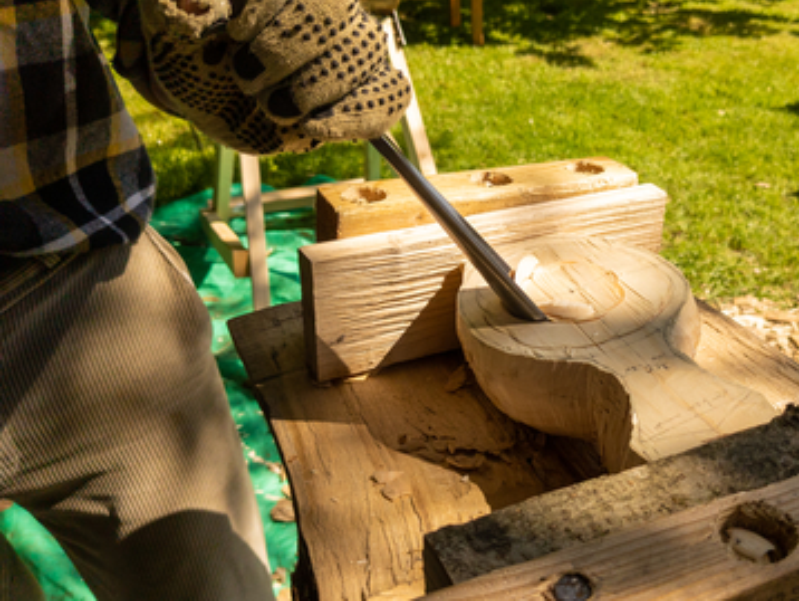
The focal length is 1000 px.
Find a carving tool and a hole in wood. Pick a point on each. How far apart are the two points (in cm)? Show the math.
Carving tool: pixel (463, 235), depth ≈ 76.4 cm
Hole in wood: pixel (759, 532), depth ≈ 52.6 cm
Gap across the image ≈ 24.4 cm
Depth gap = 76.4 - 52.6 = 23.8 cm
Total distance = sqrt(gap across the image^2 + depth gap^2) = sqrt(24.4^2 + 23.8^2) = 34.1 cm
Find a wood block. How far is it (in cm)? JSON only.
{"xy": [704, 472], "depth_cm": 58.9}
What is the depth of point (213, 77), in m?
0.725
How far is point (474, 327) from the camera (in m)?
0.779
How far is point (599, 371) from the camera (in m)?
0.726
